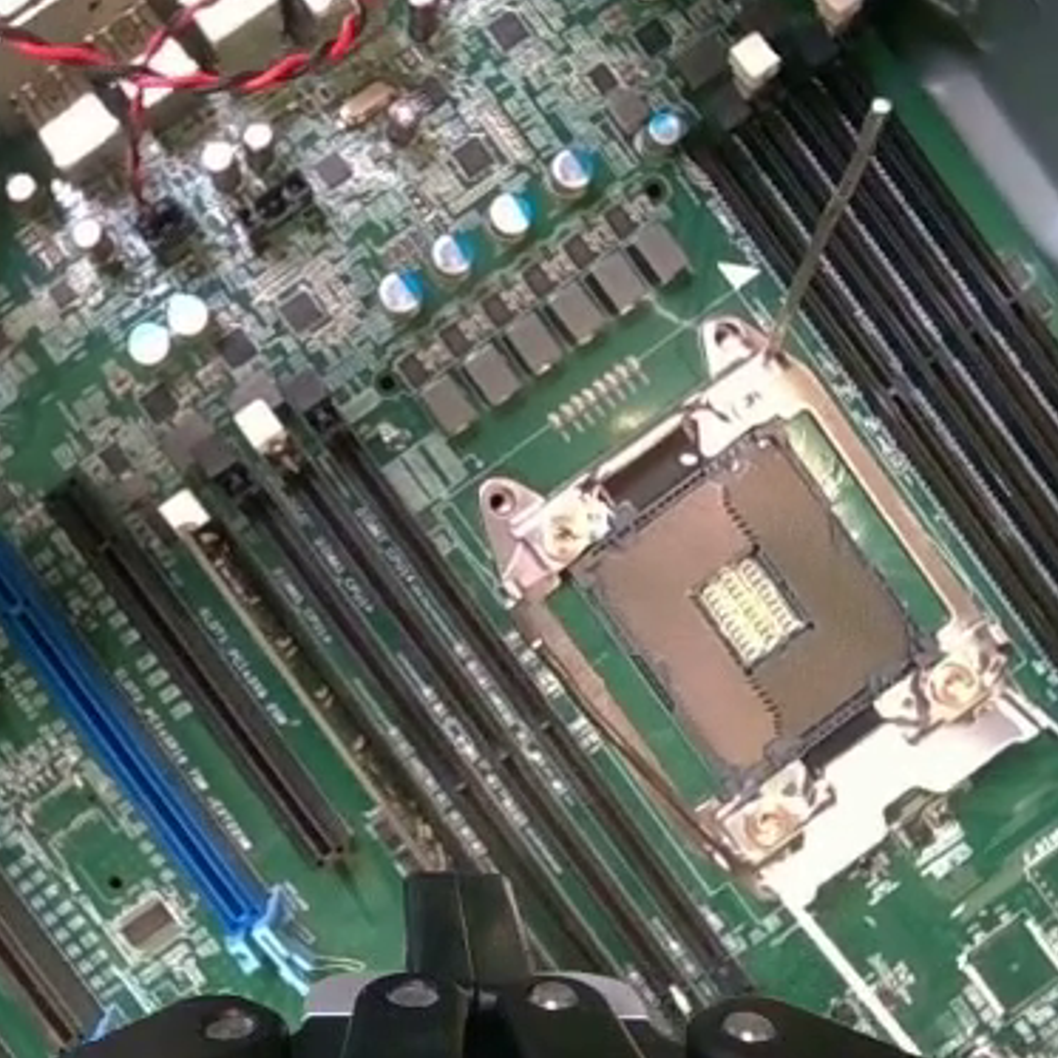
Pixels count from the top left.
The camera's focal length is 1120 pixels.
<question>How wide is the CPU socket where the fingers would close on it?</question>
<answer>7.8 cm.</answer>
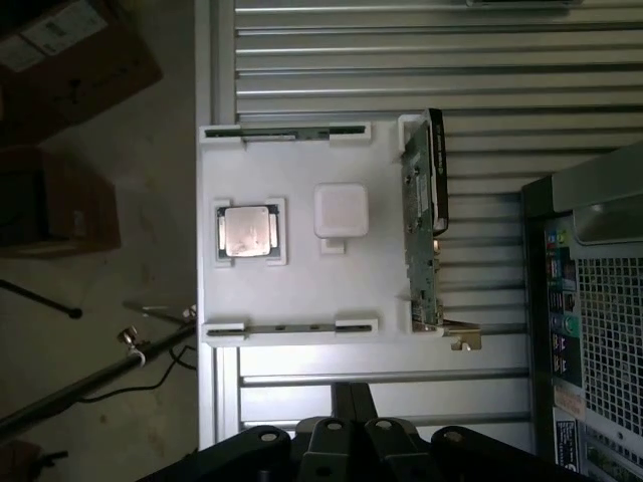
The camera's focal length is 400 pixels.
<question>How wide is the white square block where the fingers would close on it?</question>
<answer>2.8 cm.</answer>
